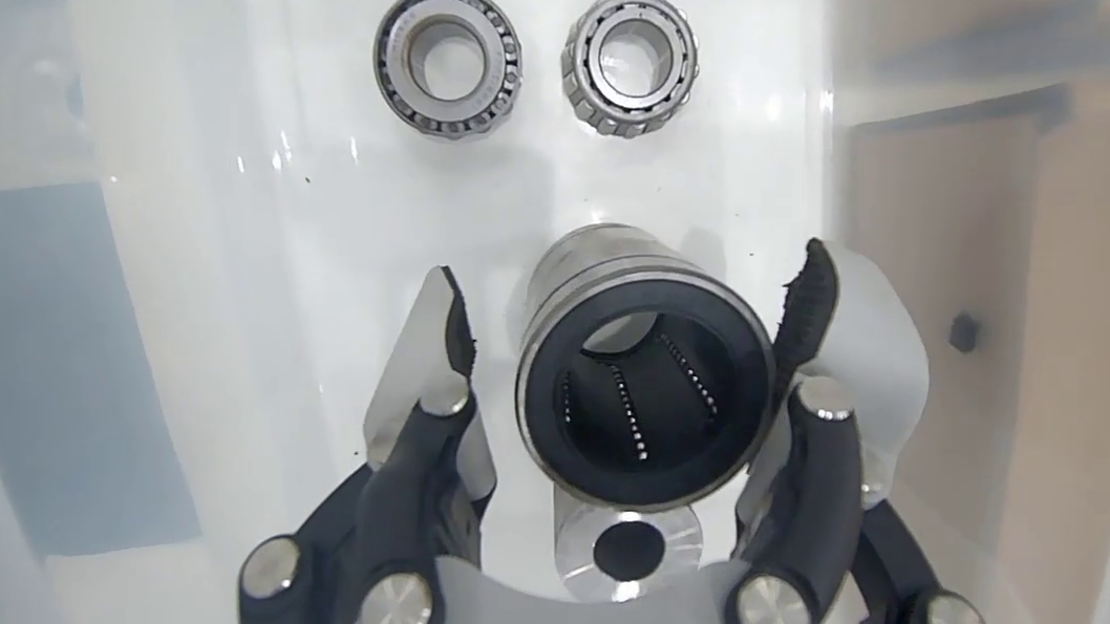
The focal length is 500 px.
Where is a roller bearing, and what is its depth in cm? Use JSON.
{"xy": [430, 6], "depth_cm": 12.6}
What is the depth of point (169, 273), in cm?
14.6
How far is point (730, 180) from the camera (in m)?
0.16
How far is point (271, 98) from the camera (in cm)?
14.0
